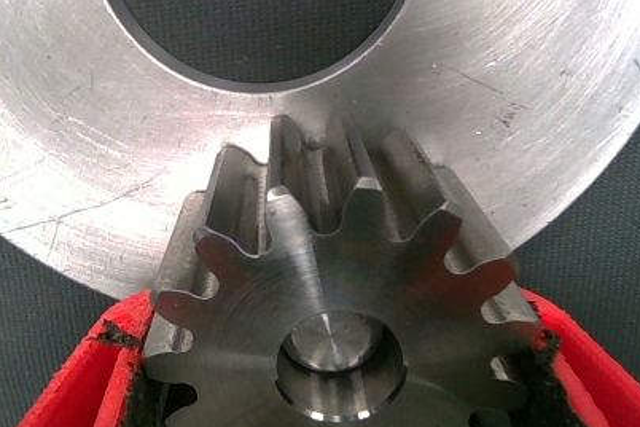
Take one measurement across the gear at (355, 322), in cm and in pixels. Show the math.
Real size: about 4.4 cm
Endpoints: (157, 284), (512, 353)
Size in the image = sqrt((512 - 157)^2 + (353 - 284)^2) = 362 px
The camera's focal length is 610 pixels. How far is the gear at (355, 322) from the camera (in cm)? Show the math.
Distance = focal length * real size / size in the image = 610 * 4.4 / 362 = 7.4 cm
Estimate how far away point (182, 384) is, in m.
0.08
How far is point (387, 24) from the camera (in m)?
0.10
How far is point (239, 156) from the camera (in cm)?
9.8
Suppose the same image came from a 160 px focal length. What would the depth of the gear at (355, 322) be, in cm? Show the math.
Distance = focal length * real size / size in the image = 160 * 4.4 / 362 = 1.9 cm
